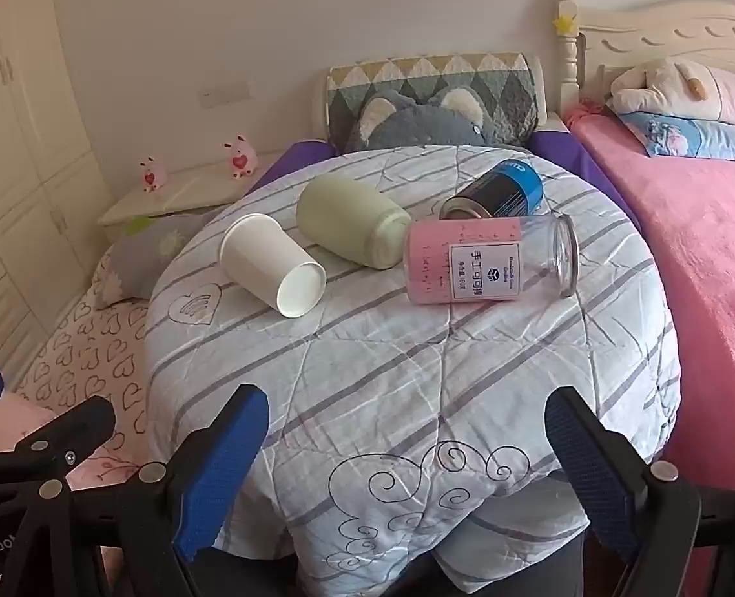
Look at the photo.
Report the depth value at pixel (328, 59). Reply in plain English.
Along the camera's viewing axis, pixel (328, 59) is 128.0 centimetres out.
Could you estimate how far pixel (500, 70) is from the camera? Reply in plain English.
Pixel (500, 70) sits 105.6 centimetres from the camera.
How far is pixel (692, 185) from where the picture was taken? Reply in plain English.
The camera sees pixel (692, 185) at a depth of 68.7 centimetres.
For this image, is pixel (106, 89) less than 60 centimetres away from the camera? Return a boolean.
false
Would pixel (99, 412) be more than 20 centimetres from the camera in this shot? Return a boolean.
false
